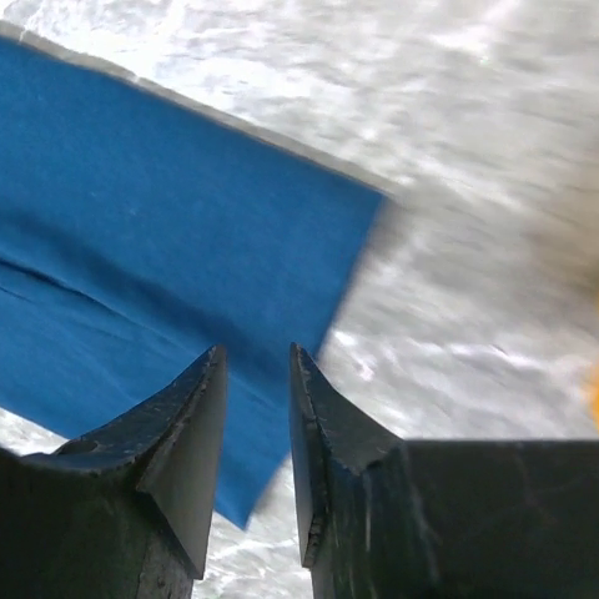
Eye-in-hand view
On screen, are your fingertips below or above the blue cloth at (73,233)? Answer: below
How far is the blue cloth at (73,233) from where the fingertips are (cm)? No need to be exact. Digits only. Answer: 13
